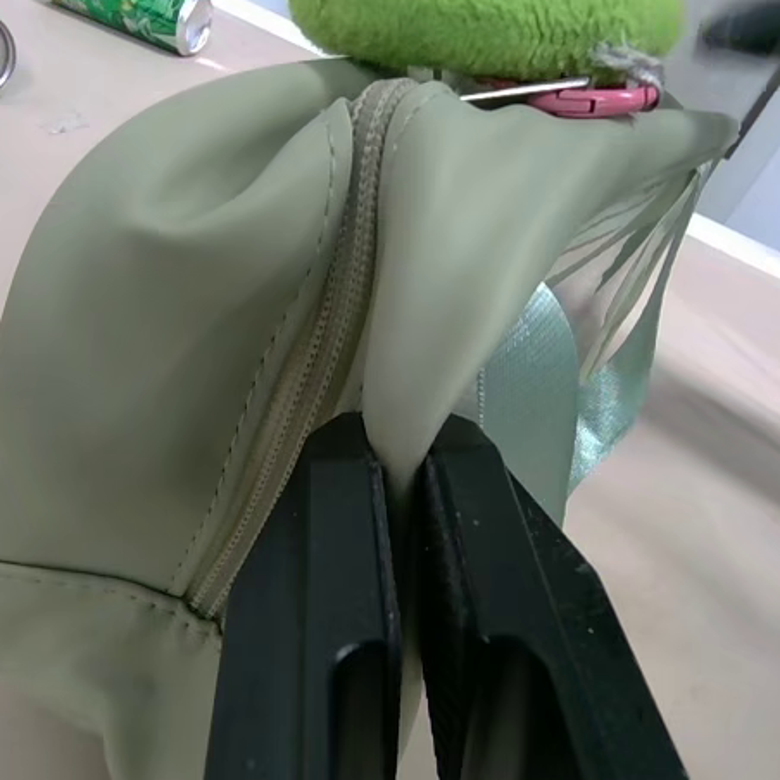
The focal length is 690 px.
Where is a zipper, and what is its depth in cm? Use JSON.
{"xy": [321, 356], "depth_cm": 9.7}
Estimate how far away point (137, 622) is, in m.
0.114
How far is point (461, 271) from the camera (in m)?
0.086
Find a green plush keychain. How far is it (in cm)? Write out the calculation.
Position in the image: (525, 31)
Opposite edges: (304, 31), (680, 31)
Apparent size = 680 - 304 = 376 px
Real size: about 6.4 cm
Depth = focal length * real size / apparent size = 690 * 6.4 / 376 = 11.7 cm
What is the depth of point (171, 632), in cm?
11.2
